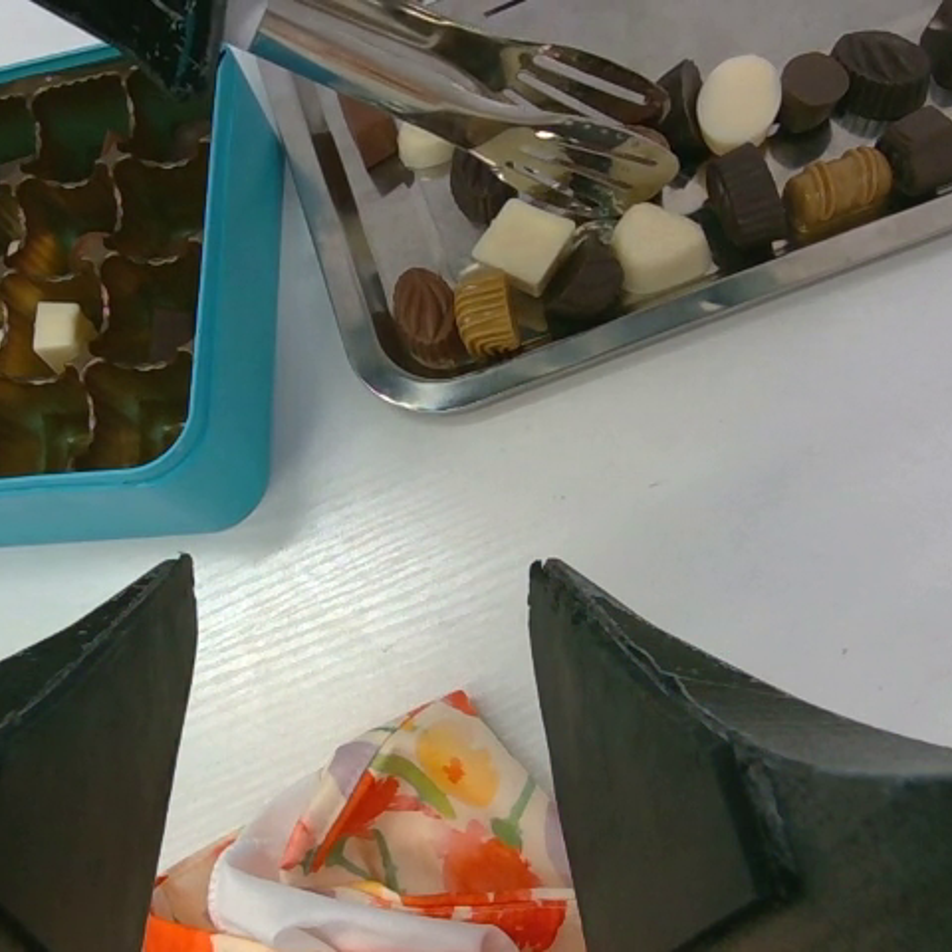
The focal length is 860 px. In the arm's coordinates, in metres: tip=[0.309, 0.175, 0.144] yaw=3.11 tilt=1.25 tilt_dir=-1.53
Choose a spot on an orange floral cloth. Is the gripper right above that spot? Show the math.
Orange floral cloth: at (399, 857)
Spot straight below the gripper: (463, 677)
Offset right in the image ≈ -0.020 m
Offset up in the image ≈ -0.053 m
Image right, in the arm's axes = (cos(yaw), sin(yaw)) = (cos(3.11), sin(3.11)) = (-1.000, 0.032)
Image up, in the arm's axes = (-sin(yaw), cos(yaw)) = (-0.032, -1.000)
Move = offset right × image right + offset up × image up = -0.020 × (-1.000, 0.032) + (-0.053) × (-0.032, -1.000) = (0.022, 0.052) m
Goal = tip + move = (0.309, 0.175) + (0.022, 0.052) = (0.331, 0.227) m
Length of the move = √(0.022² + 0.052²) = 0.056 m
Lined up (within 0.02 m)? 0.056 ≥ 0.02, so no
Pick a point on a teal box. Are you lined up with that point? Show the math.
Teal box: at (195, 490)
Spot straight below the gripper: (463, 677)
Offset right in the image ≈ -0.080 m
Offset up in the image ≈ 0.059 m
Image right, in the arm's axes = (cos(yaw), sin(yaw)) = (cos(3.11), sin(3.11)) = (-1.000, 0.032)
Image up, in the arm's axes = (-sin(yaw), cos(yaw)) = (-0.032, -1.000)
Move = offset right × image right + offset up × image up = -0.080 × (-1.000, 0.032) + 0.059 × (-0.032, -1.000) = (0.078, -0.062) m
Goal = tip + move = (0.309, 0.175) + (0.078, -0.062) = (0.387, 0.113) m
Length of the move = √(0.078² + (-0.062)²) = 0.100 m
Lined up (within 0.02 m)? 0.100 ≥ 0.02, so no
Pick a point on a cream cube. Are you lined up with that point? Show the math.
Cream cube: at (661, 248)
Spot straight below the gripper: (463, 677)
Offset right in the image ≈ 0.076 m
Offset up in the image ≈ 0.137 m
Image right, in the arm's axes = (cos(yaw), sin(yaw)) = (cos(3.11), sin(3.11)) = (-1.000, 0.032)
Image up, in the arm's axes = (-sin(yaw), cos(yaw)) = (-0.032, -1.000)
Move = offset right × image right + offset up × image up = 0.076 × (-1.000, 0.032) + 0.137 × (-0.032, -1.000) = (-0.080, -0.135) m
Goal = tip + move = (0.309, 0.175) + (-0.080, -0.135) = (0.229, 0.040) m
Length of the move = √((-0.080)² + (-0.135)²) = 0.157 m
Lined up (within 0.02 m)? 0.157 ≥ 0.02, so no
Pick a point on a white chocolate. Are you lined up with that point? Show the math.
White chocolate: at (738, 108)
Spot straight below the gripper: (463, 677)
Offset right in the image ≈ 0.108 m
Offset up in the image ≈ 0.190 m
Image right, in the arm's axes = (cos(yaw), sin(yaw)) = (cos(3.11), sin(3.11)) = (-1.000, 0.032)
Image up, in the arm's axes = (-sin(yaw), cos(yaw)) = (-0.032, -1.000)
Move = offset right × image right + offset up × image up = 0.108 × (-1.000, 0.032) + 0.190 × (-0.032, -1.000) = (-0.114, -0.187) m
Goal = tip + move = (0.309, 0.175) + (-0.114, -0.187) = (0.195, -0.012) m
Length of the move = √((-0.114)² + (-0.187)²) = 0.219 m
Lined up (within 0.02 m)? 0.219 ≥ 0.02, so no
